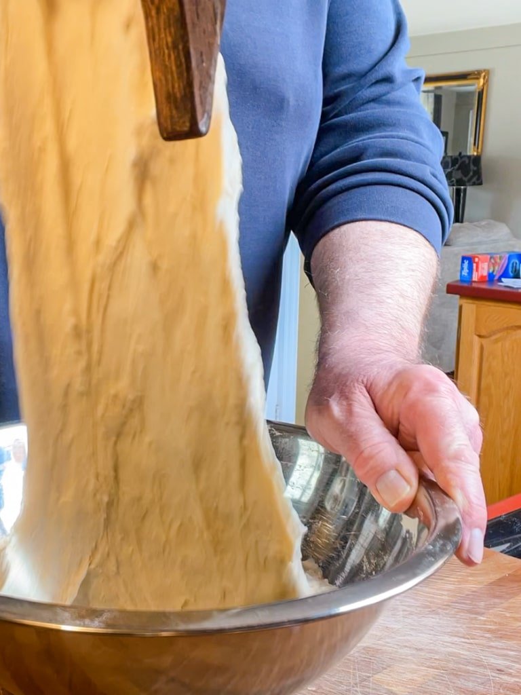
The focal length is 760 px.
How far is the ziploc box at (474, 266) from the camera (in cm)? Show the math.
Endpoints: (459, 268), (488, 268)
Physical size: about 8.2 cm
Apparent size = 488 - 459 = 29 px
Distance = focal length * physical size / apparent size = 760 * 8.2 / 29 = 214.9 cm
